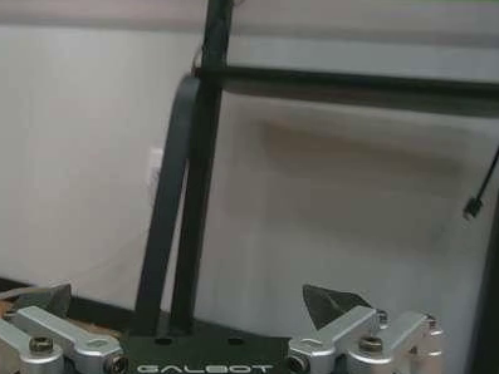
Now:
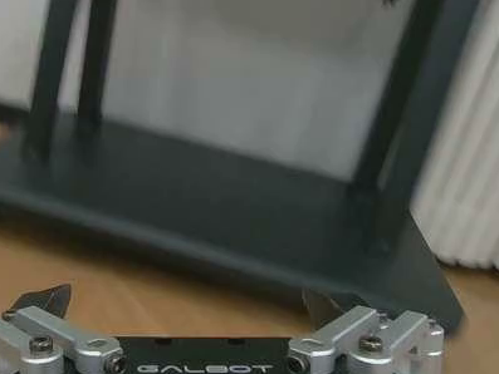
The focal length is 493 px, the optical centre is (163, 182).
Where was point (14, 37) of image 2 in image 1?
[112, 244]
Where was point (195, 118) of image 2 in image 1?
[285, 318]
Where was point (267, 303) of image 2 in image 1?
out of view
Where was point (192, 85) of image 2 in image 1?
[281, 286]
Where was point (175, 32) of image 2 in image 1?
[260, 237]
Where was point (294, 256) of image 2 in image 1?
out of view
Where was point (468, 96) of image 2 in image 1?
out of view
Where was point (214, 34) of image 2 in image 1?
[298, 238]
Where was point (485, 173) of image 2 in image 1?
out of view
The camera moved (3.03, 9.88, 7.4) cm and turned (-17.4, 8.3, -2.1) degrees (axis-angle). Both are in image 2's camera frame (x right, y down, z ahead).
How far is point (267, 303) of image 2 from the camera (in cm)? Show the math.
In image 1: out of view, so can't triangulate
Estimated depth ≈ 66.4 cm
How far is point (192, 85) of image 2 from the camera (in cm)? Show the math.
In image 1: (281, 286)
Lens distortion: small
Without the rotation = (281, 286) rotated by (17.4, -8.3, 2.1) degrees = (205, 137)
Parallax in y = 137 - 85 = 52 px
Pixels from centre = 137 - 182 = -45 px
Depth = (focal length · move down - pixels from centre · move ahead) / parallax = (493 · 9.88 - (-45) · 7.4) / 52 = (4870.84 - (-333)) / 52 = 5203.84 / 52 = 100.1 cm
